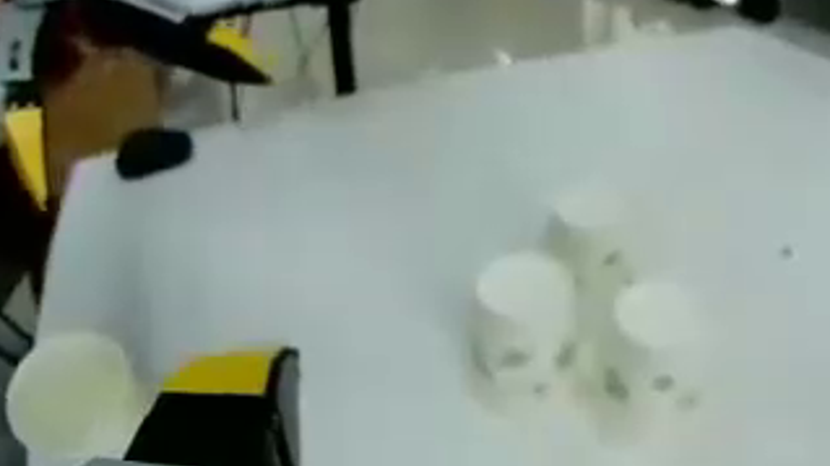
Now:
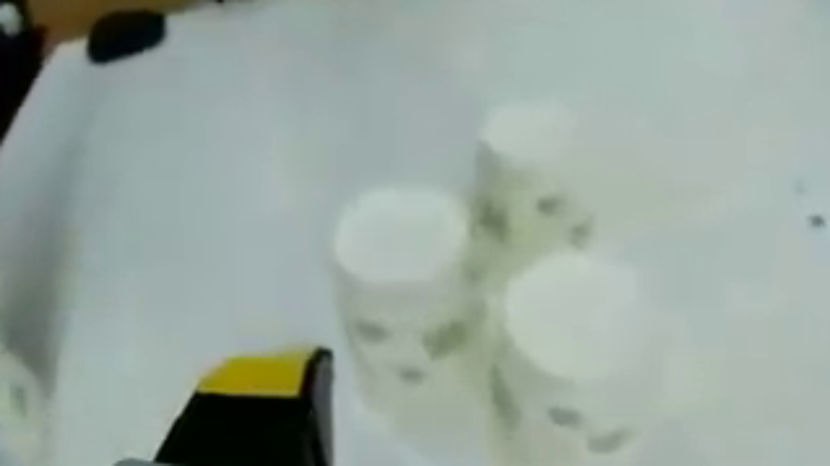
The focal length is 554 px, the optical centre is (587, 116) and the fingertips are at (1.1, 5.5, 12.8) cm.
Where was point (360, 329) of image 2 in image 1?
[506, 356]
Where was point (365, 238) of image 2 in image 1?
[503, 284]
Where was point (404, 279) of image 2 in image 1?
[539, 313]
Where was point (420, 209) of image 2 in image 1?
[536, 264]
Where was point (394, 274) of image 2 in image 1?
[531, 310]
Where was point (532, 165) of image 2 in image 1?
[593, 230]
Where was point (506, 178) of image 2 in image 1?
[572, 243]
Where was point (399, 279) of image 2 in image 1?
[535, 313]
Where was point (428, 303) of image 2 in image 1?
[557, 328]
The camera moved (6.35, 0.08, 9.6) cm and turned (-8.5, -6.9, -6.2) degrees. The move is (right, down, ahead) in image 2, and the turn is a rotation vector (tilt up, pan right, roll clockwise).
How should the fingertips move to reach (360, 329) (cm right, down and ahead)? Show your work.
Same point in image 1: (506, 356)
Lens distortion: too large to triangulate
Estimated depth ≈ 17.9 cm
Right of the camera ≈ -8.3 cm
Down from the camera ≈ 7.7 cm
From the fingertips = (right, down, depth) − fingertips = (-8.3, 7.7, 17.9) − (1.1, 5.5, 12.8) = (-9.4, 2.2, 5.1) cm
Between the fingers? no
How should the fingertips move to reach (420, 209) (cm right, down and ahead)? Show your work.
Same point in image 1: (536, 264)
Lens distortion: small
Corrected for the turn = (536, 264) rotated by (8.5, 6.9, 6.2) degrees = (593, 176)
Parallax in x = 593 − 420 = 173 px
Pixels from centre = 593 − 587 = 6 px
Depth = (focal length × move right − pixels from centre × move ahead) / parallax = (554 × 6.35 − 6 × 9.6) / 173 = (3517.9 − 57.6) / 173 = 3460.3 / 173 = 20.0 cm
Right of the camera ≈ -6.3 cm
Down from the camera ≈ 3.5 cm
From the fingertips = (right, down, depth) − fingertips = (-6.3, 3.5, 20.0) − (1.1, 5.5, 12.8) = (-7.4, -2.0, 7.2) cm
Between the fingers? no
